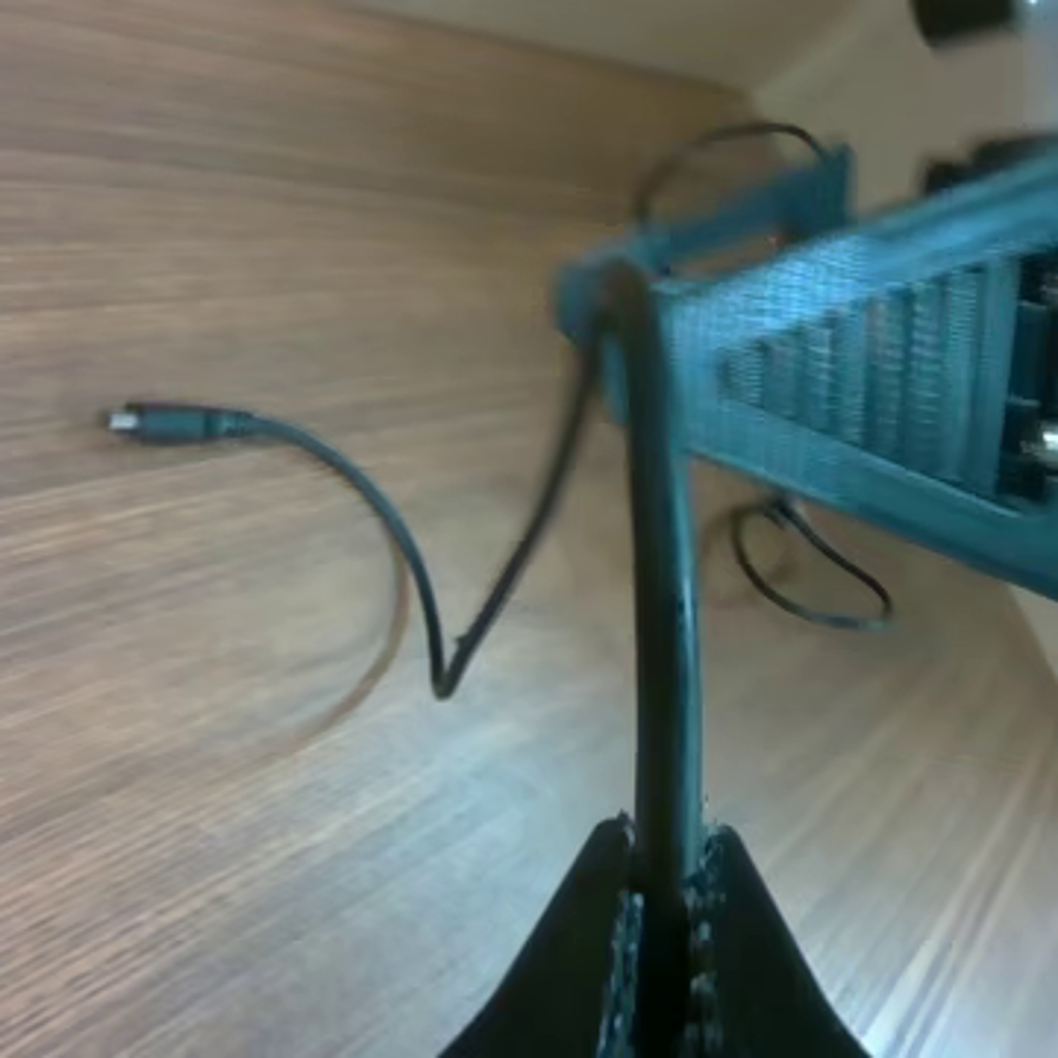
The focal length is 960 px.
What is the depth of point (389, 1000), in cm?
32.9
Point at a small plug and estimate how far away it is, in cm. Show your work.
Location: (157, 424)
Endpoints: (104, 423), (251, 423)
Span in pixels = 251 - 104 = 147 px
Actual span ~ 5.1 cm
Distance = focal length * actual span / span in pixels = 960 * 5.1 / 147 = 33.3 cm
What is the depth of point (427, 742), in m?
0.378
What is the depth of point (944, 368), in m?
0.131
